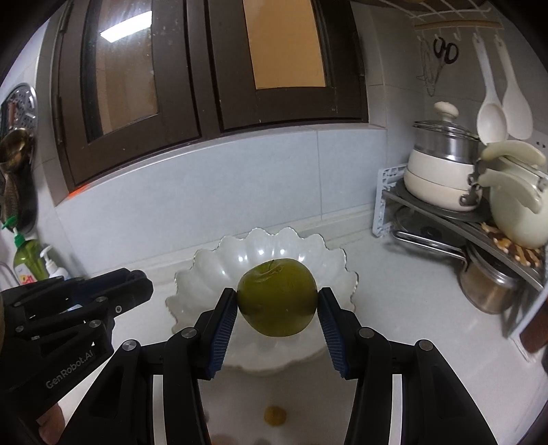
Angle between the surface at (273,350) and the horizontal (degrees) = 13
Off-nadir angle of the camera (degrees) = 62
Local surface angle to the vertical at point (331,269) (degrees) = 40
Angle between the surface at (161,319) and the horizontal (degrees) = 0
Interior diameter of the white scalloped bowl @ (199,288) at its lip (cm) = 26.0
